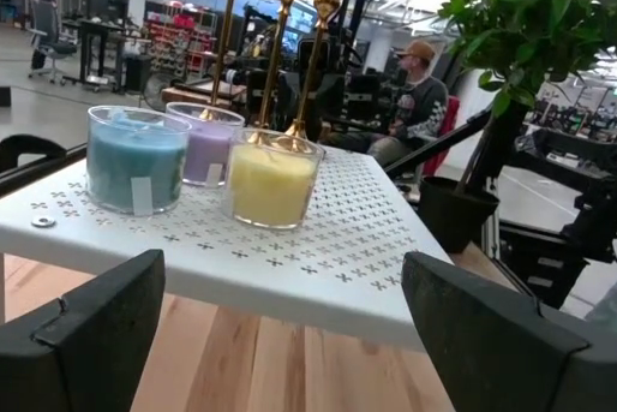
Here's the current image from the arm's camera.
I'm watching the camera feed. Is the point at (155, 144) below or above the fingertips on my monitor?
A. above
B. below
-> A
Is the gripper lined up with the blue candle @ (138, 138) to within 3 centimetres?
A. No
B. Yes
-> A
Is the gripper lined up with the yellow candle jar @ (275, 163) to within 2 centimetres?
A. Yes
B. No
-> A
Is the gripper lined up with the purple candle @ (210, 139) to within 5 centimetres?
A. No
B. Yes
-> B
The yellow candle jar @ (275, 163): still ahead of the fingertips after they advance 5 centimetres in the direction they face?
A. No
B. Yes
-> B
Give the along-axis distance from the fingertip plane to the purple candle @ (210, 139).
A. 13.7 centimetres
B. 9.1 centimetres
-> A
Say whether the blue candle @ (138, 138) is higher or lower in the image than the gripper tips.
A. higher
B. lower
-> A
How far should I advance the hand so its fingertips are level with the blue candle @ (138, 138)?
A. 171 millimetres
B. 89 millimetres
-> B
